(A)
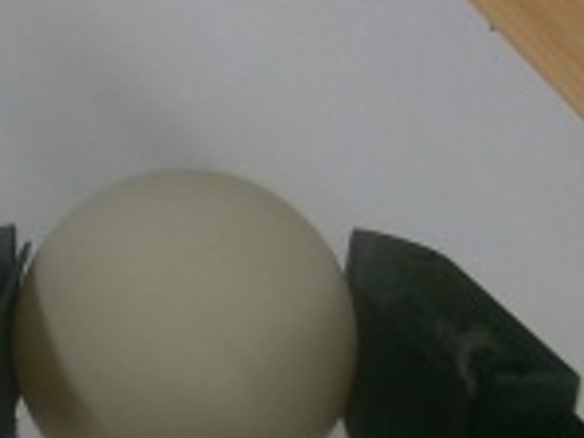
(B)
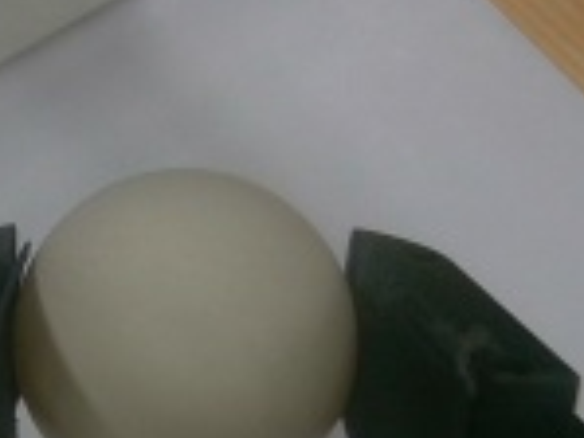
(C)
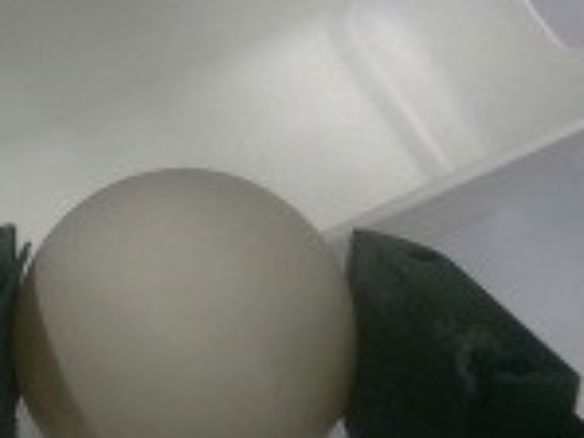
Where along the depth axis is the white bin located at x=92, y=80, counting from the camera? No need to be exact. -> 0.26 m
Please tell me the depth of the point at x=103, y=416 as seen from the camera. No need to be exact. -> 0.08 m
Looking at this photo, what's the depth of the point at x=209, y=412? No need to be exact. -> 0.08 m
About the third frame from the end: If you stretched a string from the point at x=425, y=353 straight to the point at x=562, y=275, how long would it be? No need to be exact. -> 0.27 m
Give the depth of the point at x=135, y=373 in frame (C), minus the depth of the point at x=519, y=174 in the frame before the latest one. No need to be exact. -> -0.25 m
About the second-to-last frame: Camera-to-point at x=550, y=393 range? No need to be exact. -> 0.08 m
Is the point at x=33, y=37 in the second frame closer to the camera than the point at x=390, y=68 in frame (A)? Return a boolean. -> true
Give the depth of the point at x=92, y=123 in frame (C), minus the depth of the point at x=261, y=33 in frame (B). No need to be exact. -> -0.04 m
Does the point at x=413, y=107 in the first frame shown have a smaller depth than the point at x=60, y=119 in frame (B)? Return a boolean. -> false
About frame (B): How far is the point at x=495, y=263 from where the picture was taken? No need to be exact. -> 0.32 m
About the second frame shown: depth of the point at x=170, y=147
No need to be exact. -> 0.30 m
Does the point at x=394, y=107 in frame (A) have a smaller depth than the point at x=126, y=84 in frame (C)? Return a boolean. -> false
